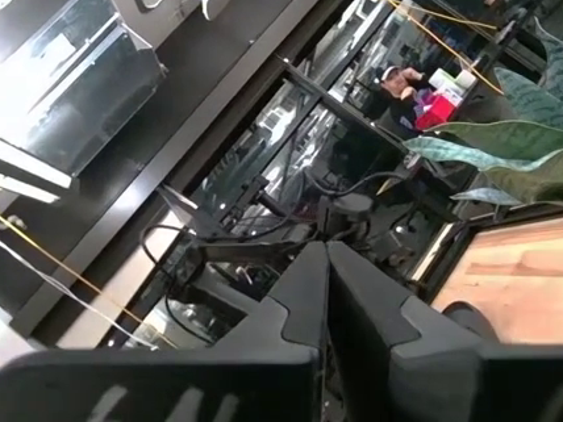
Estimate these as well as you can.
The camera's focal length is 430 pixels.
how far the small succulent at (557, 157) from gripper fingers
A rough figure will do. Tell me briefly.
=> Distance from the fingertips to the small succulent: 22 centimeters.
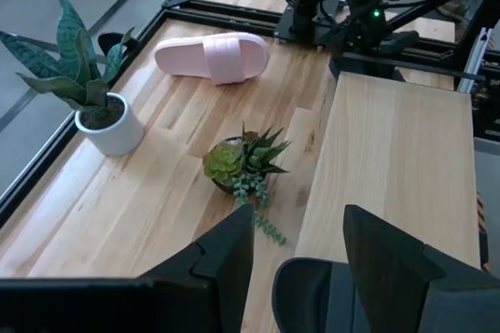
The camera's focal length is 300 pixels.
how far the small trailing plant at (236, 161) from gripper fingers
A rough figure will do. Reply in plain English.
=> Distance from the fingertips to the small trailing plant at (236, 161): 38 centimeters.
